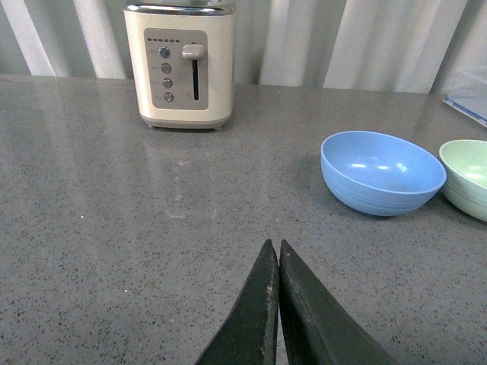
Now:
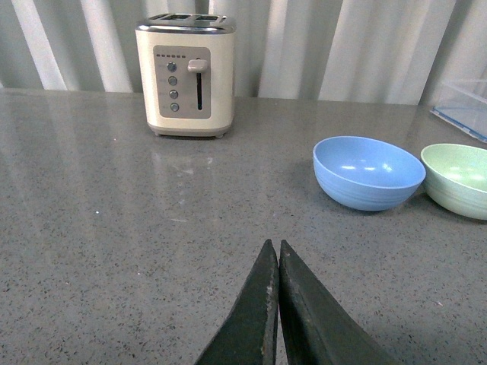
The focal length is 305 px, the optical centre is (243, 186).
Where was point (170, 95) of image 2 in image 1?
[164, 84]
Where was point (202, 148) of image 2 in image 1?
[199, 142]
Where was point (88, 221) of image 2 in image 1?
[72, 227]
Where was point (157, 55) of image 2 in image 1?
[148, 40]
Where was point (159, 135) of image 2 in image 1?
[152, 127]
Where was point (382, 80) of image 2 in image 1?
[392, 66]
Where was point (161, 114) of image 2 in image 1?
[154, 105]
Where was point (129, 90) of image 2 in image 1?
[122, 77]
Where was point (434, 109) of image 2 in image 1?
[447, 98]
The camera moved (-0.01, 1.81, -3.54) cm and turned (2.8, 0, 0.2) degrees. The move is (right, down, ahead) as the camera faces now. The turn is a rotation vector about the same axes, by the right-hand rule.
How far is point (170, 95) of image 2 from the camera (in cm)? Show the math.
Same point in image 1: (164, 84)
Lens distortion: small
Corrected for the turn = (164, 84) rotated by (-2.8, 0, -0.2) degrees = (165, 101)
Shift in y = 101 - 95 = 6 px, too small to triangulate
Depth: about 47.8 cm
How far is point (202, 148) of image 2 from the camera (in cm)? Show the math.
Same point in image 1: (199, 142)
Lens distortion: small
Corrected for the turn = (199, 142) rotated by (-2.8, 0, -0.2) degrees = (199, 157)
Shift in y = 157 - 148 = 9 px, too small to triangulate
Depth: about 51.0 cm
